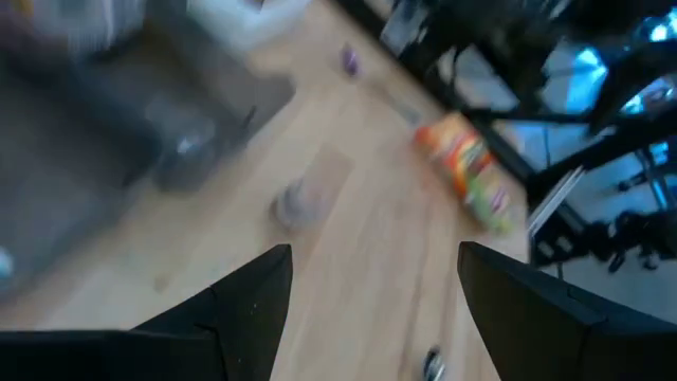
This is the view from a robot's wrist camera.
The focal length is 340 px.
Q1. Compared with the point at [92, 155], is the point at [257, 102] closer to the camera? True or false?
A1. False

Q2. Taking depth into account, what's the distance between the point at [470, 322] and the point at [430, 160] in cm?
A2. 24.7

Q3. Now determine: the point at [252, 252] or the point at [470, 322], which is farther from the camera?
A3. point at [470, 322]

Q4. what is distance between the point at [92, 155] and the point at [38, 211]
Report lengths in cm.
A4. 5.6

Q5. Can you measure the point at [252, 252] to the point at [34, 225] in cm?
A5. 15.3

